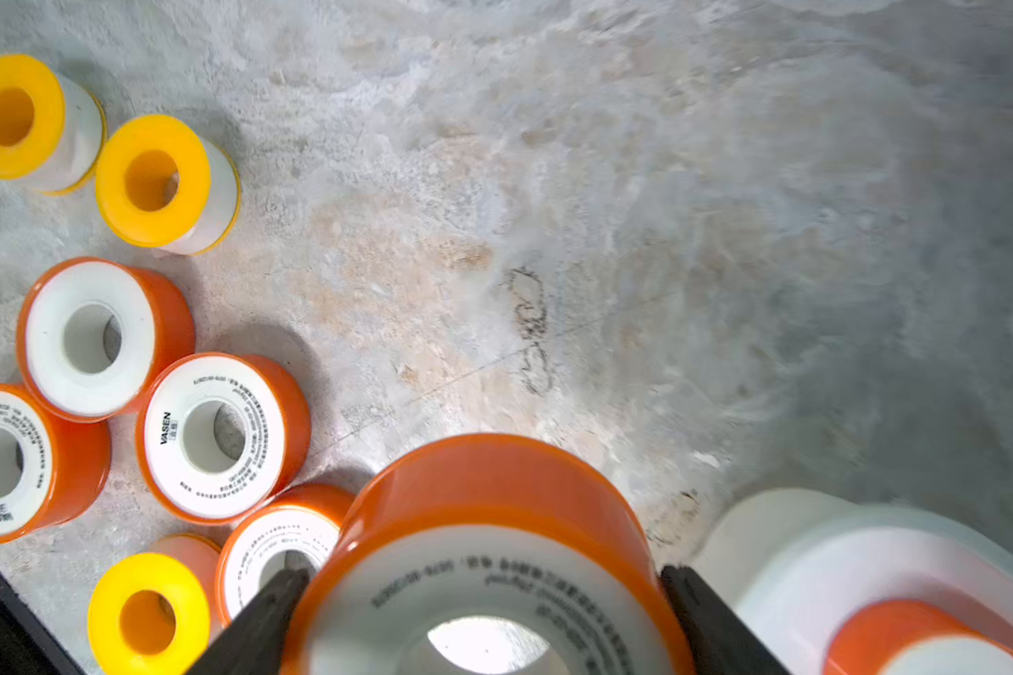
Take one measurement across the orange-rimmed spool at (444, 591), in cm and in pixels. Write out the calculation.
Real size ≈ 5.3 cm
Edge pixels: (305, 591), (662, 591)
Size in the image = 662 − 305 = 357 px
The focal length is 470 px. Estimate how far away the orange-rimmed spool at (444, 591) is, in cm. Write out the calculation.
Distance = focal length × real size ÷ size in the image = 470 × 5.3 ÷ 357 = 7.0 cm
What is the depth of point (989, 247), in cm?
20.7
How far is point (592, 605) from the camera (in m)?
0.068
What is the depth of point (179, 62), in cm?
23.9
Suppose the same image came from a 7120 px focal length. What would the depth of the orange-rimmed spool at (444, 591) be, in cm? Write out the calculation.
Distance = focal length × real size ÷ size in the image = 7120 × 5.3 ÷ 357 = 105.7 cm
